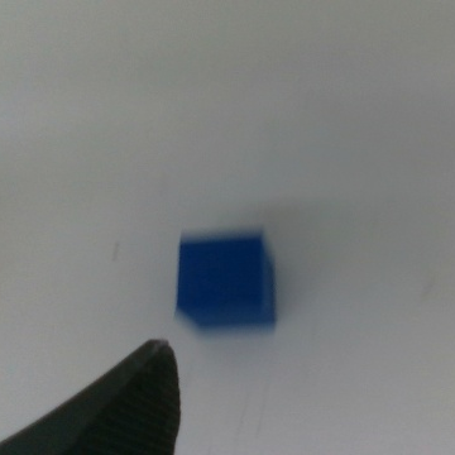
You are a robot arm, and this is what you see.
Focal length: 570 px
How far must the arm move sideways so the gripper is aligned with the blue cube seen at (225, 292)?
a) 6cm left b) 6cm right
a
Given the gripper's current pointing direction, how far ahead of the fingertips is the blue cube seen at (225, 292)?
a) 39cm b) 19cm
b
